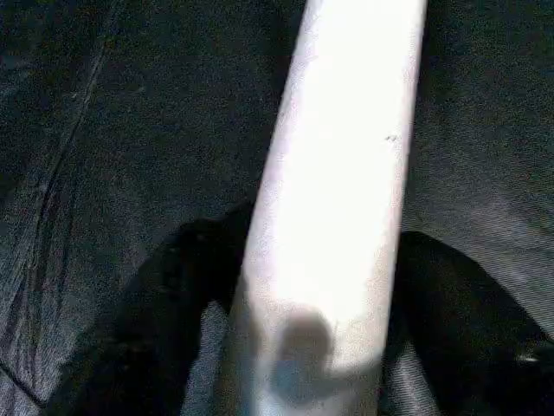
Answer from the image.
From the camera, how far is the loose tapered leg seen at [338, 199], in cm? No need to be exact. 7 centimetres.
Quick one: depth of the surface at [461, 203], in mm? Its depth is about 111 millimetres.
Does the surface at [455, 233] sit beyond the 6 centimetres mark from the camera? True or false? True
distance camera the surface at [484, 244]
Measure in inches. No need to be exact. I'd say 4 inches.
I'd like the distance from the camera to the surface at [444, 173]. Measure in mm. Approximately 113 millimetres.
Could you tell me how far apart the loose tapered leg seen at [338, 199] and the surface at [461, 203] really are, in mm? Around 61 millimetres.
